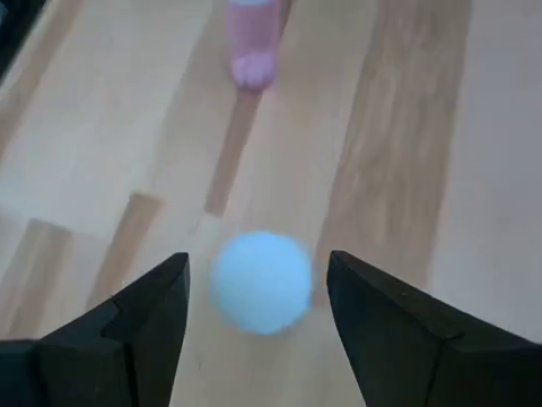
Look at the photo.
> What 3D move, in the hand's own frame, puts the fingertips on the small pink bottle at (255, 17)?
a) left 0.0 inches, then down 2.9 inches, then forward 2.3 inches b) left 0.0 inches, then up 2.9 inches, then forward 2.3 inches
b
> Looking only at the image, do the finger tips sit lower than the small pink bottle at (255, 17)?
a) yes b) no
a
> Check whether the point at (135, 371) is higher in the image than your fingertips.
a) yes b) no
b
